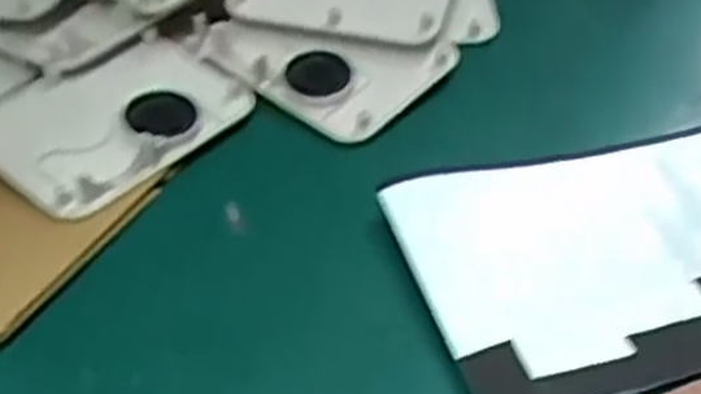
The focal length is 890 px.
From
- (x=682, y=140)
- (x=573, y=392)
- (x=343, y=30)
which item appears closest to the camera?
(x=573, y=392)

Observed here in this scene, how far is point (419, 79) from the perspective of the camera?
49.6cm

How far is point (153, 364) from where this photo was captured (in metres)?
0.38

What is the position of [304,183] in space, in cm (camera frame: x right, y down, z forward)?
(-2.3, -0.7, 44.3)

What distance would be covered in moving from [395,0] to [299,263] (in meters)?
0.18

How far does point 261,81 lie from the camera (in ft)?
1.65

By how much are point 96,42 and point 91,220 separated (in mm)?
129

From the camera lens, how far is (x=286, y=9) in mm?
516

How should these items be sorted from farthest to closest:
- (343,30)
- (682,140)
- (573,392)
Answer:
1. (343,30)
2. (682,140)
3. (573,392)

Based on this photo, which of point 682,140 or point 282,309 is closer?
point 282,309

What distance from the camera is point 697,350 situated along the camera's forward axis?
368 millimetres

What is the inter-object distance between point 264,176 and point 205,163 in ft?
0.11

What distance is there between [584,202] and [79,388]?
0.27 meters

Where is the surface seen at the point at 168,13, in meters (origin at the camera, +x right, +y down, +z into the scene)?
(-0.103, -0.104, 0.514)

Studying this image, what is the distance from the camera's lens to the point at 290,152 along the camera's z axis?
46.7 centimetres

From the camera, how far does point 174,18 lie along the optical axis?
51.7 centimetres

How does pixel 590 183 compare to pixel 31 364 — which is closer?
pixel 31 364

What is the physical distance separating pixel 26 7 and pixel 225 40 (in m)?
0.11

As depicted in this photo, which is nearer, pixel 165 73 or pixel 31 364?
pixel 31 364

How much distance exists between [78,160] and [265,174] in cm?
9.0

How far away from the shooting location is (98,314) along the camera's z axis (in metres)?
0.40

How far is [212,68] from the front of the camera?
1.671 ft

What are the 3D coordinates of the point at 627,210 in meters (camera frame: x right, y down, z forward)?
(0.152, 0.007, 0.482)
